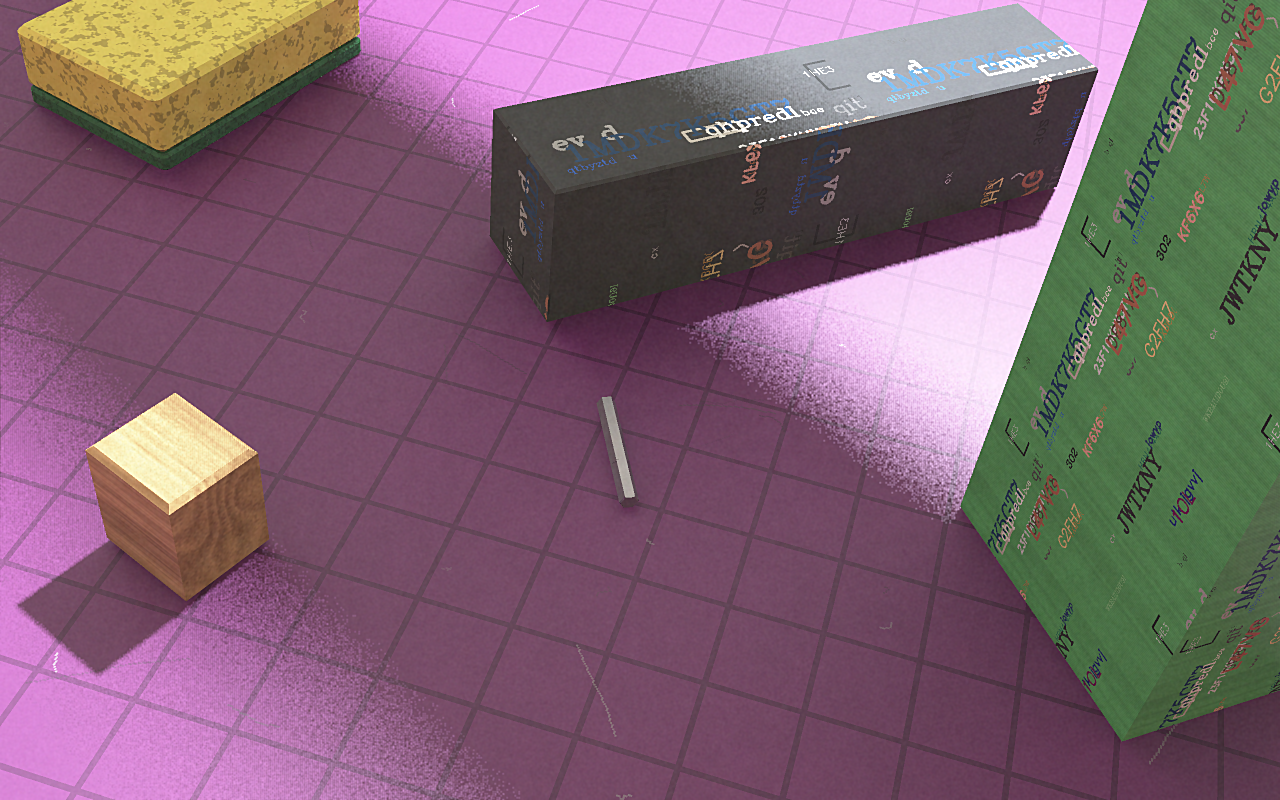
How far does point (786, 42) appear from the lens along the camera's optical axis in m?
0.53

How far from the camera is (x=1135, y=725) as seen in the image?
0.33 m

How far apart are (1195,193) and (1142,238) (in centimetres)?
1.8

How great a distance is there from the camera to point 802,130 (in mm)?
410

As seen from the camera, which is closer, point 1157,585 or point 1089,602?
point 1157,585

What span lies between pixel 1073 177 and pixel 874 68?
0.09m

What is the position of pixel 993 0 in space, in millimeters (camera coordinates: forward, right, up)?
(565, 135, 153)

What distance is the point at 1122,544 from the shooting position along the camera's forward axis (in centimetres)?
31.5

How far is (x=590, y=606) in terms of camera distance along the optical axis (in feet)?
1.13

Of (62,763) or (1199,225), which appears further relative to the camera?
(62,763)

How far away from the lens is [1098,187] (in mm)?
300

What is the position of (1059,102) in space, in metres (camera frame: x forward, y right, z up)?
(0.451, 0.128, 0.091)

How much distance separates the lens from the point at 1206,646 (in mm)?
310

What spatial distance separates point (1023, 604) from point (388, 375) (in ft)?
0.56

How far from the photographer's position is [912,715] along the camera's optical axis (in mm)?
331

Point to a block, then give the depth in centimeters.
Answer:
[179,495], 31.4 centimeters

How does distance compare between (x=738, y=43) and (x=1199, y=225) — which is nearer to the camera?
(x=1199, y=225)

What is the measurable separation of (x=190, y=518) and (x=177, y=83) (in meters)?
0.17
